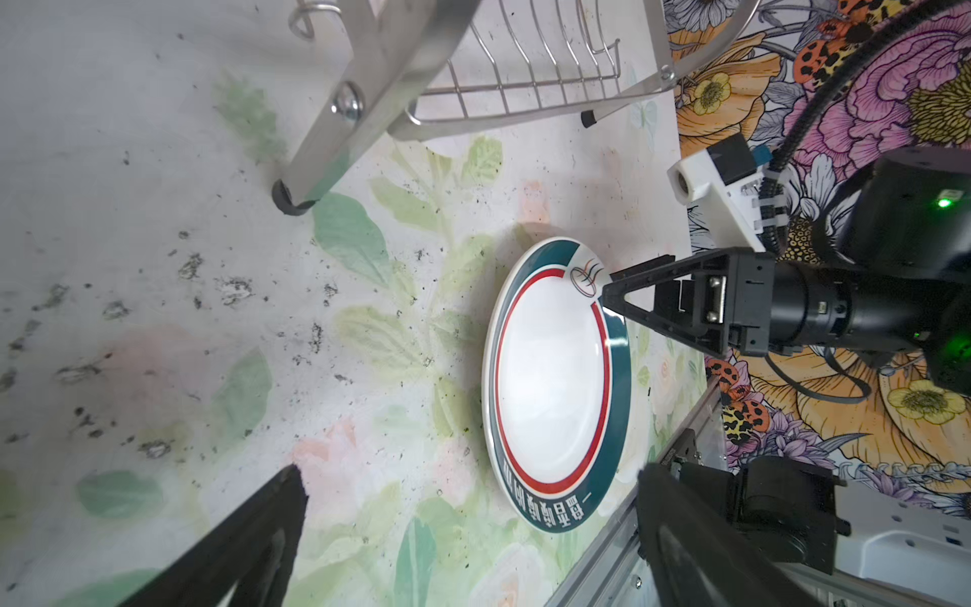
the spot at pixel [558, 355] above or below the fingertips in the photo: above
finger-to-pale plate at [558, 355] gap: 197 mm
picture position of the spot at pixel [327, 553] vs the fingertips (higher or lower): lower
